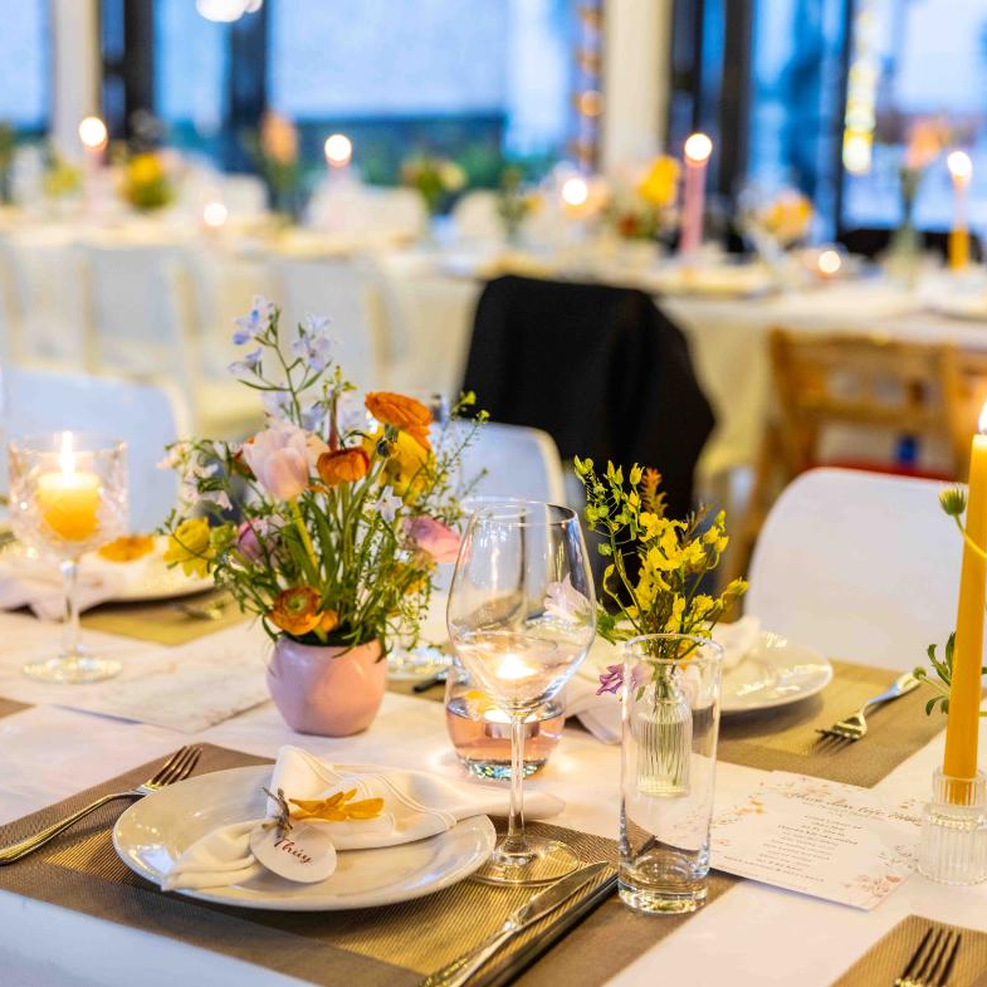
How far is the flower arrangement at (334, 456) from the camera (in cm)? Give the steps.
Endpoints: (168, 449), (433, 592)
Real span ≈ 25.6 cm
Span in pixels = √((433 − 168)² + (592 − 449)²) = 301 px
Focal length ≈ 1730 px
Depth = focal length × real span ÷ span in pixels = 1730 × 25.6 ÷ 301 = 147.1 cm
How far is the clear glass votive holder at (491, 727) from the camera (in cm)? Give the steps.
Endpoints: (444, 718), (565, 718)
Real span ≈ 10.1 cm
Span in pixels = 565 − 444 = 121 px
Depth = focal length × real span ÷ span in pixels = 1730 × 10.1 ÷ 121 = 144.4 cm
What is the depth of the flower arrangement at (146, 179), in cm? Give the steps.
Endpoints: (145, 151), (145, 213)
Real span ≈ 24.3 cm
Span in pixels = 213 − 151 = 62 px
Depth = focal length × real span ÷ span in pixels = 1730 × 24.3 ÷ 62 = 678.0 cm
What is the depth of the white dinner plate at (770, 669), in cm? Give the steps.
Endpoints: (722, 675), (833, 675)
Real span ≈ 10.6 cm
Span in pixels = 833 − 722 = 111 px
Depth = focal length × real span ÷ span in pixels = 1730 × 10.6 ÷ 111 = 165.2 cm
